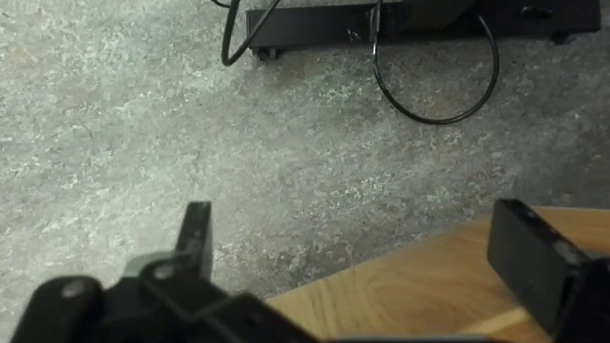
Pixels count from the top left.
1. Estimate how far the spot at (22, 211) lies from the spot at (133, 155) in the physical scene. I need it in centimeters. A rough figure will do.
24 centimeters
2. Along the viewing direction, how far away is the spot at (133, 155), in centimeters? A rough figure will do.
97 centimeters
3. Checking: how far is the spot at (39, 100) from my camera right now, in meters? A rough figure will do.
0.97 meters
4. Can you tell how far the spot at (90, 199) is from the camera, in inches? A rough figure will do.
38 inches
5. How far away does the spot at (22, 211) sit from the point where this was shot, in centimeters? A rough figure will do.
96 centimeters
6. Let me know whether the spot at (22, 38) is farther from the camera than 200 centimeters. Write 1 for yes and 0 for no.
0
